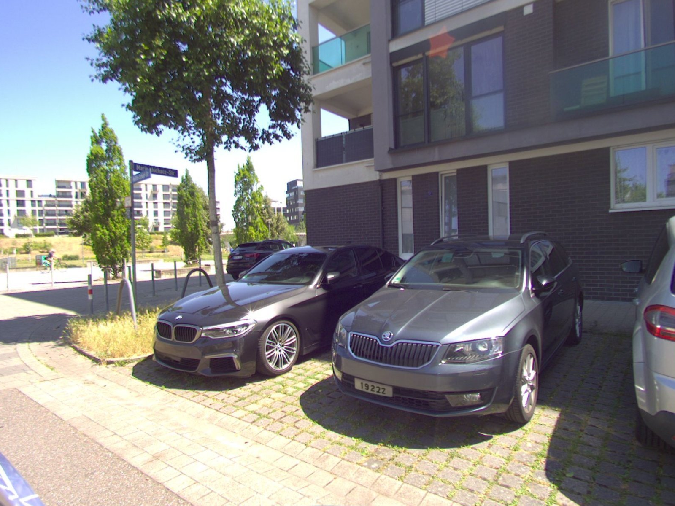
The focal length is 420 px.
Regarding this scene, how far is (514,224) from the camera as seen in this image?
31.8 feet

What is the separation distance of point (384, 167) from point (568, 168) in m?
4.25

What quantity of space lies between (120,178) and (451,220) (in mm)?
16043

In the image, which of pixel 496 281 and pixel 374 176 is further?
pixel 374 176

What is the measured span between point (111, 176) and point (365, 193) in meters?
13.6

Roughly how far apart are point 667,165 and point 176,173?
9.45 metres

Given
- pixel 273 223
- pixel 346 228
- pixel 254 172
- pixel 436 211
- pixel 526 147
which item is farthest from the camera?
pixel 273 223

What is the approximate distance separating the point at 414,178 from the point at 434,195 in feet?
2.46

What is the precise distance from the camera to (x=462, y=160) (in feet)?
33.7

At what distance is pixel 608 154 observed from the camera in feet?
28.0

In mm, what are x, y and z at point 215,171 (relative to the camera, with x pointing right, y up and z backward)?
(-2338, 1520, -8010)

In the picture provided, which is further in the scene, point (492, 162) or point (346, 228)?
point (346, 228)

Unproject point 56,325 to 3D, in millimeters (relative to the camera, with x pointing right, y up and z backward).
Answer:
(-5983, -1494, -8841)

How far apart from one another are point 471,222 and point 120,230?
652 inches

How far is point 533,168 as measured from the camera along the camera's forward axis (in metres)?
9.39

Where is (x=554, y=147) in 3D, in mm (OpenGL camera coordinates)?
(4635, 2196, -9077)

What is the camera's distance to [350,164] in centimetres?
1240

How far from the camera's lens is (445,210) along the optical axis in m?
10.9

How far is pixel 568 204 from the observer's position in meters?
9.00

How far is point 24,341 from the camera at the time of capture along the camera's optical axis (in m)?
7.08

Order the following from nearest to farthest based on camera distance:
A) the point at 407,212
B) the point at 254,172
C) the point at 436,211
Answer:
the point at 436,211 → the point at 407,212 → the point at 254,172

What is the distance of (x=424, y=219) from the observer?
11.1 meters

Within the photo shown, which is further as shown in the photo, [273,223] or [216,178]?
[273,223]
